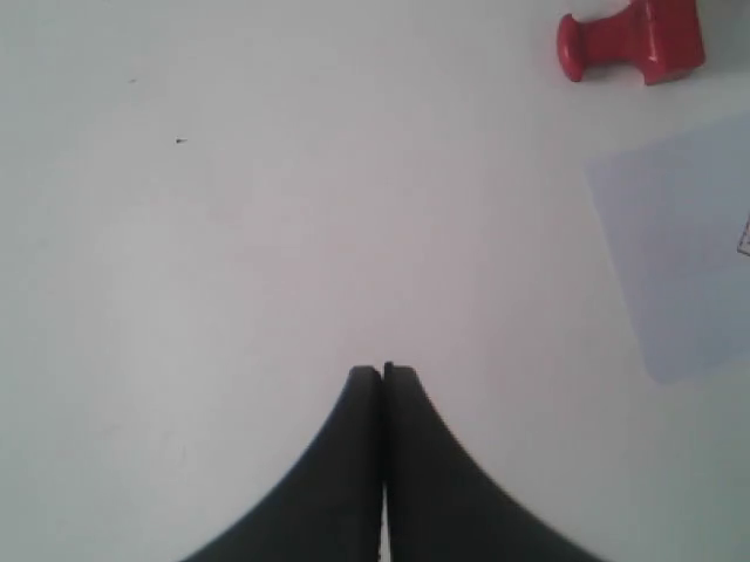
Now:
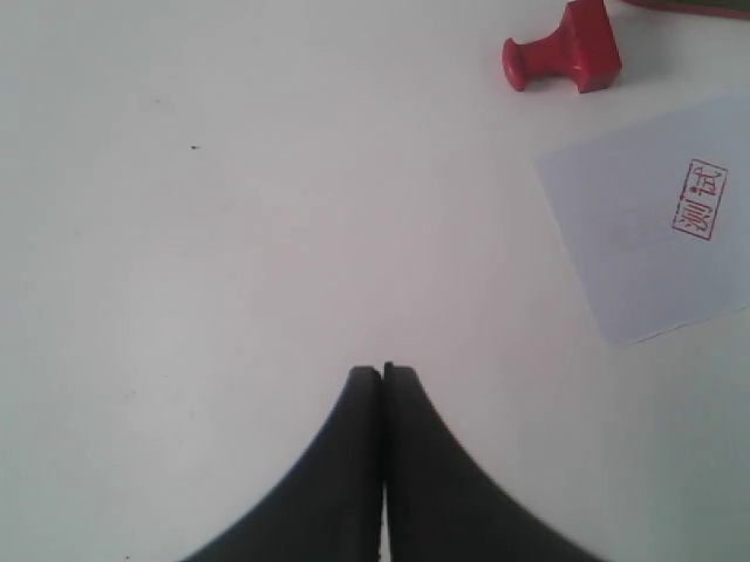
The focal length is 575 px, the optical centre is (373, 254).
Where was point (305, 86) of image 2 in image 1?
[321, 65]
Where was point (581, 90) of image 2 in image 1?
[650, 82]
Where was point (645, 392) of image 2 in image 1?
[691, 436]
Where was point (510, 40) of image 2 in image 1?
[569, 16]
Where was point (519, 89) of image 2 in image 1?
[576, 79]
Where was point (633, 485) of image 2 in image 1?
[670, 533]
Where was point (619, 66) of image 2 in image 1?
[702, 59]
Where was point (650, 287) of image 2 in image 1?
[709, 320]
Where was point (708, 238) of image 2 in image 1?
out of view
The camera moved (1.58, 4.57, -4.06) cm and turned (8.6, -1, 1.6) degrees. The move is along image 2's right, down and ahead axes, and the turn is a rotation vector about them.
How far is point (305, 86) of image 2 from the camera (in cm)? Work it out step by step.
Match in image 1: (321, 65)
Lens distortion: small
With the camera's turn undone = (321, 65) rotated by (-8.6, 1, -1.6) degrees = (329, 158)
Shift in y = 158 - 86 = 72 px
Pixels from centre = 158 - 254 = -96 px
Depth = (focal length · move down - pixels from centre · move ahead) / shift = (575 · 4.57 - (-96) · (-4.06)) / 72 = (2627.75 - 389.76) / 72 = 2237.99 / 72 = 31.1 cm
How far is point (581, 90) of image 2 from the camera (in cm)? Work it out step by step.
Match in image 1: (650, 82)
Lens distortion: small
With the camera's turn undone = (650, 82) rotated by (-8.6, 1, -1.6) degrees = (649, 164)
Shift in y = 164 - 90 = 74 px
Pixels from centre = 164 - 254 = -90 px
Depth = (focal length · move down - pixels from centre · move ahead) / shift = (575 · 4.57 - (-90) · (-4.06)) / 74 = (2627.75 - 365.4) / 74 = 2262.35 / 74 = 30.6 cm
